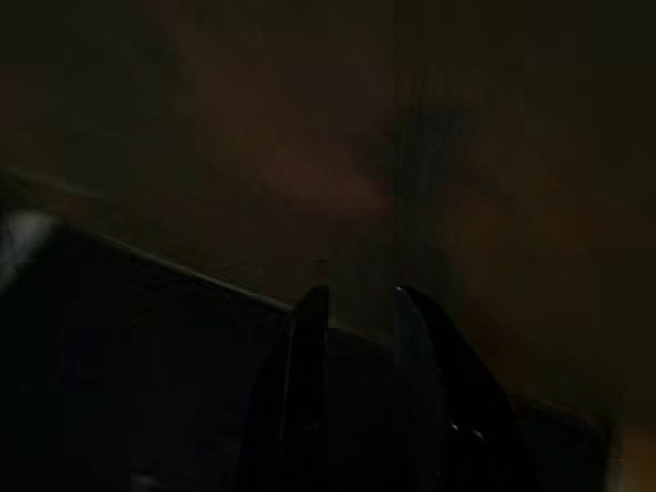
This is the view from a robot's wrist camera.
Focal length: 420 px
Query: Measured from the camera, is pixel (x=455, y=16) farther than pixel (x=457, y=431)?
Result: Yes
Query: distance from camera to pixel (x=444, y=156)? No need to be exact.
Result: Roughly 24 cm from the viewpoint.
Query: Range to pixel (x=445, y=45)? No need to be exact.
Result: It's 18 cm away.
Query: Seen from the camera, which is farther off, pixel (x=313, y=423) or pixel (x=427, y=21)?
Result: Looks like pixel (x=427, y=21).
Query: Give the 3D distance separating pixel (x=455, y=16) and pixel (x=444, y=156). No need to be exact.
Result: roughly 8 cm
Query: If you measured straight from pixel (x=445, y=45) to pixel (x=313, y=423) with a ruler, what would you get? No need to be exact.
Result: About 18 cm.
Query: If I'm looking through this camera, how far away is pixel (x=426, y=74)? No need to be exact.
Result: It's about 20 cm away.
